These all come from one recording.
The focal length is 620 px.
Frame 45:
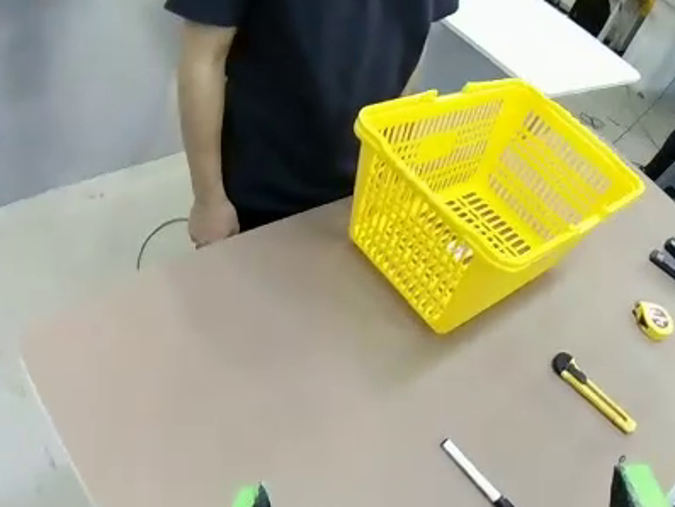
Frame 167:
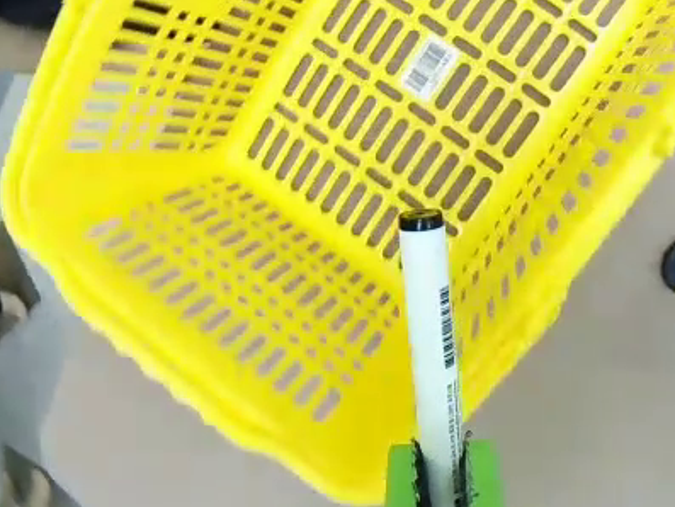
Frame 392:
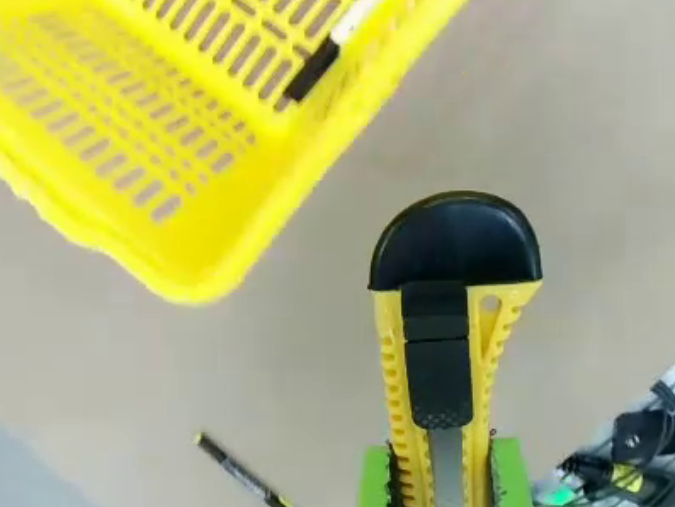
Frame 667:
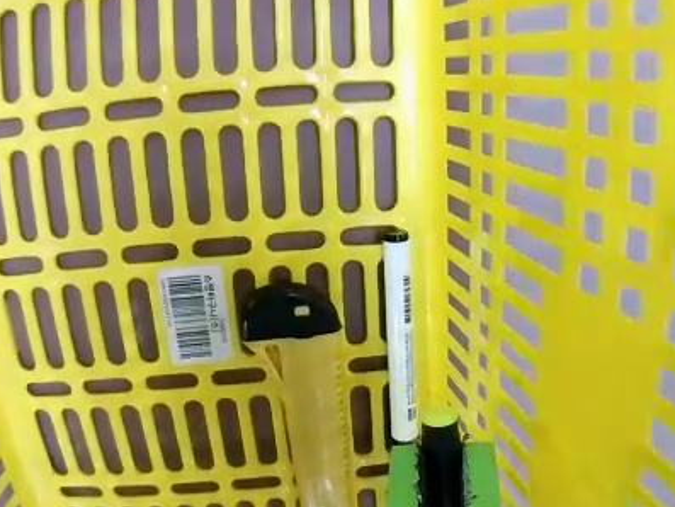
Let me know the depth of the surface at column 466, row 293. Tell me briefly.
Estimated at 0.7 feet.
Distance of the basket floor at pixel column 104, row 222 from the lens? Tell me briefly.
Maybe 0.7 feet.
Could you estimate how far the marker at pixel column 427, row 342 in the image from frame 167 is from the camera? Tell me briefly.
Somewhere near 0.4 feet.
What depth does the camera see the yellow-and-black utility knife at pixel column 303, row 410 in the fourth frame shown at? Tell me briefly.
Around 0.8 feet.
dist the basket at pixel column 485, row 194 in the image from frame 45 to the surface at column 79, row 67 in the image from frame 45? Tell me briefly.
Best guess: 6.9 feet.
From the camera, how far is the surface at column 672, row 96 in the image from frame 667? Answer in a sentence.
It's roughly 0.3 feet from the lens.
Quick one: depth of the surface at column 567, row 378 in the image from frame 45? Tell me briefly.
Close to 2.5 feet.
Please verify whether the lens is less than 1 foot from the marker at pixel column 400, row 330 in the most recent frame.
Yes.
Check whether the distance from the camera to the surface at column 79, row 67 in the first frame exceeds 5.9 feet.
Yes.
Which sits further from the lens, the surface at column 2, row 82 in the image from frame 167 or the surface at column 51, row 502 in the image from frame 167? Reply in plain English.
The surface at column 51, row 502 in the image from frame 167.
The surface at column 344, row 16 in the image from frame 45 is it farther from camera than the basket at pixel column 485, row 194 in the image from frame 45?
No.
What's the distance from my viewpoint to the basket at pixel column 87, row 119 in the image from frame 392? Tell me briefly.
1.0 feet.
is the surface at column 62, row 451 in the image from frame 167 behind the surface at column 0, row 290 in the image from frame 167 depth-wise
No.
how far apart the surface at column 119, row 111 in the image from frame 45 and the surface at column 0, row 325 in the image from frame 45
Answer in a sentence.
My estimate is 3.5 feet.
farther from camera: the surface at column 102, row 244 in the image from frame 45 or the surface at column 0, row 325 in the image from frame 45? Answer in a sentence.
That would be the surface at column 102, row 244 in the image from frame 45.
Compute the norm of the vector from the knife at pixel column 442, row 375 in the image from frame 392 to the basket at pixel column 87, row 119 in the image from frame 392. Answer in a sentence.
My estimate is 0.9 feet.
